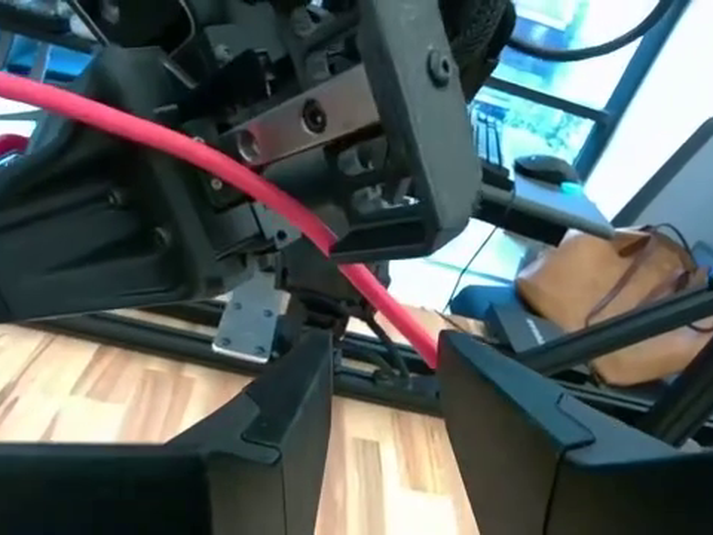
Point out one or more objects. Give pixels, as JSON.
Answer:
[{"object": "red cord", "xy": [202, 149]}]

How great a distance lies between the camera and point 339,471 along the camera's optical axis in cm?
36.8

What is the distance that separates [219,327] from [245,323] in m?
0.03

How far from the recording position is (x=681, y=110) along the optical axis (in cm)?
270.0

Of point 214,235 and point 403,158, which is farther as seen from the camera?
point 214,235

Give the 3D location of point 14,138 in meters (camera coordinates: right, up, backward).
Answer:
(-1.475, 0.554, -1.984)

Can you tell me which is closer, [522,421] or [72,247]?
[522,421]

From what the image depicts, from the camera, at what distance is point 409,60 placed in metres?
0.07

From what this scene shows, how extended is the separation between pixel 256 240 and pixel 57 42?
1.67 m

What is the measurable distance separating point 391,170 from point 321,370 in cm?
4.1

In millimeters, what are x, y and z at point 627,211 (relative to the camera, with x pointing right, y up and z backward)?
(715, 147, -1301)

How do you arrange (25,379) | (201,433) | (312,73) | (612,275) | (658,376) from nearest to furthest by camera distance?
(201,433) → (312,73) → (25,379) → (658,376) → (612,275)

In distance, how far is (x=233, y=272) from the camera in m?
0.11

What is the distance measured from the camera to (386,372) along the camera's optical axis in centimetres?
44.9

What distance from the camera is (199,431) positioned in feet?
0.20

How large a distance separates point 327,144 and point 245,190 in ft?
0.07

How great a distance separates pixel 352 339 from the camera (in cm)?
48.3

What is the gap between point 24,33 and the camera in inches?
53.76
